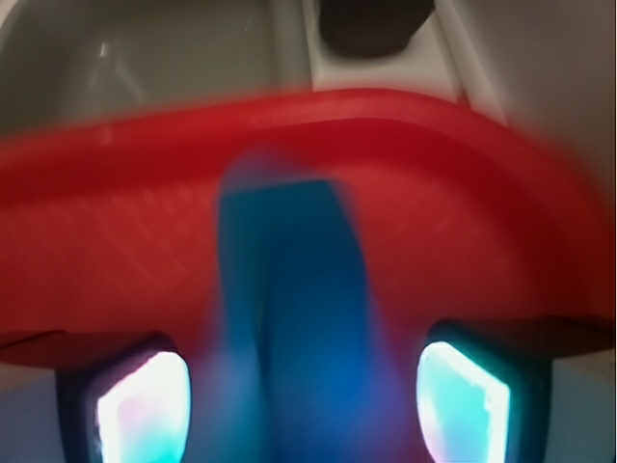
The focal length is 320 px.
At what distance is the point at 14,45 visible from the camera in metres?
0.17

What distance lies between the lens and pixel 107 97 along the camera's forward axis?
194 mm

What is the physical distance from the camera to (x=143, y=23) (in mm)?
204

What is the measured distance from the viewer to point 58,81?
7.52 inches

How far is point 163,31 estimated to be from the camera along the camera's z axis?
202 mm

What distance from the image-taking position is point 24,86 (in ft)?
0.57

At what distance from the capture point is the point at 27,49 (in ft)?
0.57

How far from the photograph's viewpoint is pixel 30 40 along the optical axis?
0.571ft
